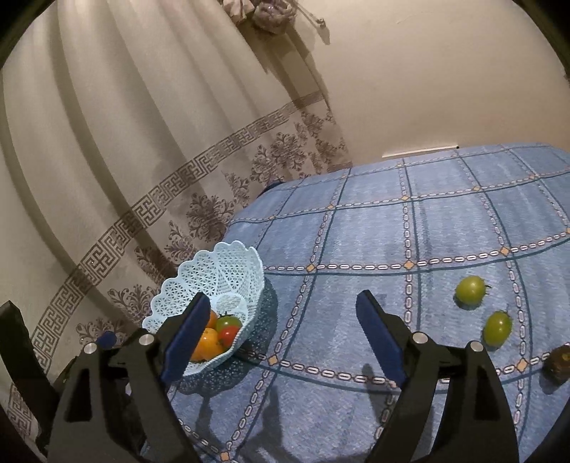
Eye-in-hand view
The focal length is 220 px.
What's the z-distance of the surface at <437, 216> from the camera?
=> It's roughly 24.0 centimeters from the lens.
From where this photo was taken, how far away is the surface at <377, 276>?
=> Depth: 22.9 centimeters.
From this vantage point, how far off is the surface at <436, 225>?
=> Approximately 23.0 centimeters.
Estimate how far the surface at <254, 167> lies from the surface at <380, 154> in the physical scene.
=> Somewhere around 70.5 centimeters.
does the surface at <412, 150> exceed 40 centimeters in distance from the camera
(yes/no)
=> Yes.
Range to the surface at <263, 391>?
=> Roughly 17.9 centimeters from the viewpoint.
